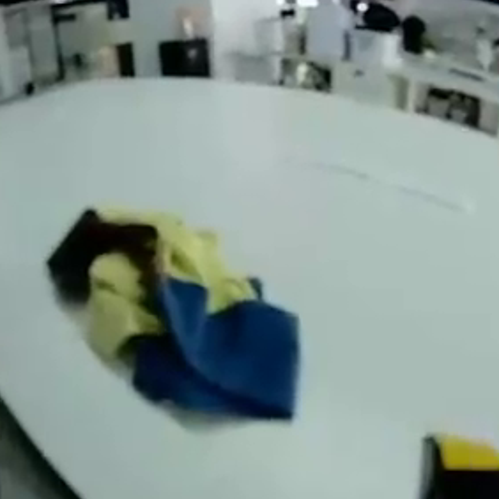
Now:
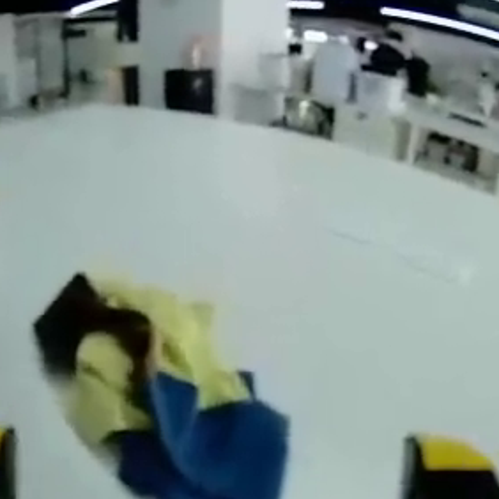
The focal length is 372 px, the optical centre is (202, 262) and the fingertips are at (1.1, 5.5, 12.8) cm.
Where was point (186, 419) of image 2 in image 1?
[198, 319]
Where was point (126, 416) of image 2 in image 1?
[138, 321]
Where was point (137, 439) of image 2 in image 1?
[150, 344]
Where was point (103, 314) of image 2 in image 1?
[112, 234]
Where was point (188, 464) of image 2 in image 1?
[202, 361]
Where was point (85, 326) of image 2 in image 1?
[96, 251]
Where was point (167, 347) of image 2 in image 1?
[176, 258]
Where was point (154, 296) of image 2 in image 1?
[161, 217]
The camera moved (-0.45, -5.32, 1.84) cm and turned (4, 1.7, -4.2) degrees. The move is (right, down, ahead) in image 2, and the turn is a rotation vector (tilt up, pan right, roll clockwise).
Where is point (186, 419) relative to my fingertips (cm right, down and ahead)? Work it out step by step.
Match in image 1: (198, 319)
Lens distortion: too large to triangulate
Estimated depth ~ 25.4 cm
Right of the camera ~ -1.1 cm
Down from the camera ~ 11.4 cm
From the fingertips = (right, down, depth) - fingertips = (-1.1, 11.4, 25.4) - (1.1, 5.5, 12.8) = (-2.2, 5.9, 12.6) cm
Between the fingers? no
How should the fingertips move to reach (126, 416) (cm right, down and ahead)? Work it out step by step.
Match in image 1: (138, 321)
Lens distortion: too large to triangulate
Estimated depth ~ 25.6 cm
Right of the camera ~ -5.6 cm
Down from the camera ~ 11.4 cm
From the fingertips = (right, down, depth) - fingertips = (-5.6, 11.4, 25.6) - (1.1, 5.5, 12.8) = (-6.7, 5.9, 12.8) cm
Between the fingers? no
